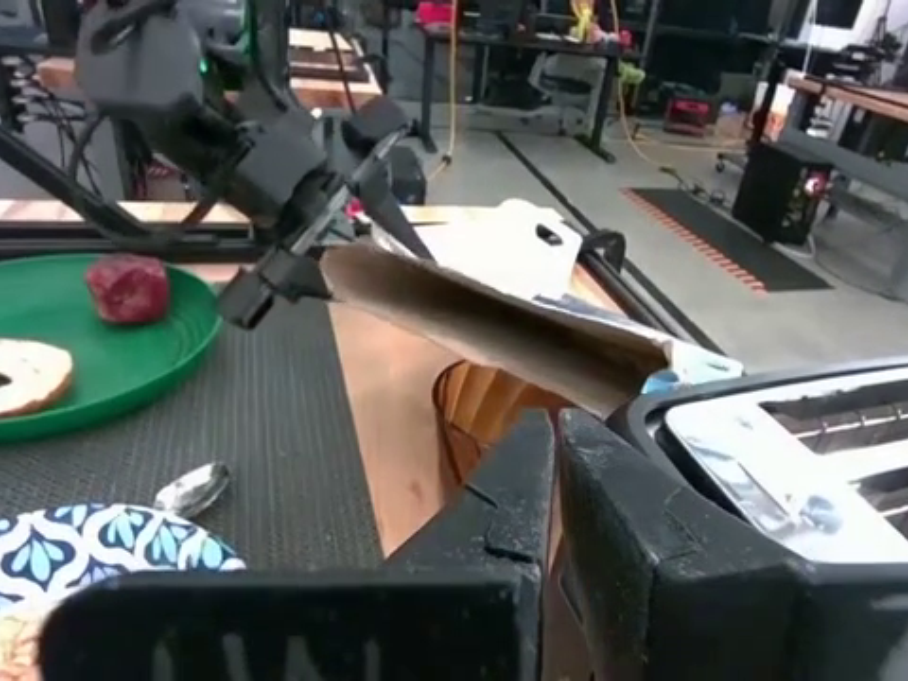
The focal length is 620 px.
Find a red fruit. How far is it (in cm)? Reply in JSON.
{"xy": [125, 277], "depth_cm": 52.9}
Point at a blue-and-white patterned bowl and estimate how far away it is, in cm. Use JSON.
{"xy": [33, 557], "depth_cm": 30.4}
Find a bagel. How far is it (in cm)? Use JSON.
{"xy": [29, 362], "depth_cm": 45.4}
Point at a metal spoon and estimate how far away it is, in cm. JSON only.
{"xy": [190, 494], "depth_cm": 37.5}
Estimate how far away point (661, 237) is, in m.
3.268
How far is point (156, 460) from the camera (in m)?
0.407
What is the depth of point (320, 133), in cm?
38.7
